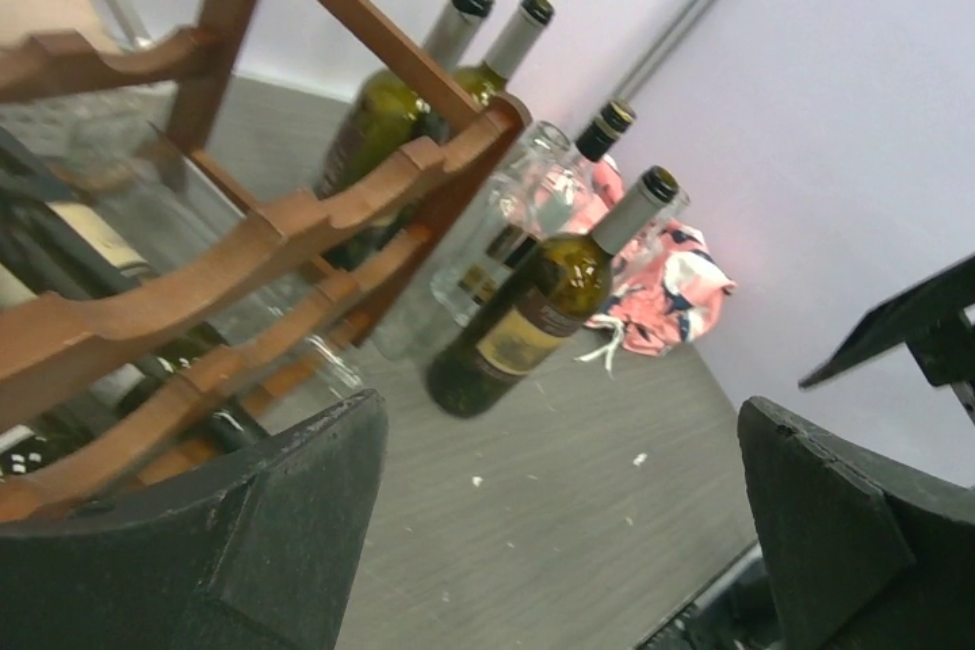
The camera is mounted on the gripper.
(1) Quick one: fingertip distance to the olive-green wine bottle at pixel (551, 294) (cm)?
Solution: 30.2
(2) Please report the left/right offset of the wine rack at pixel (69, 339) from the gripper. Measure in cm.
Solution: left: 12.2
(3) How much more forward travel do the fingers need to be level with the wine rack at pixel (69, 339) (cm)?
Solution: 0.8
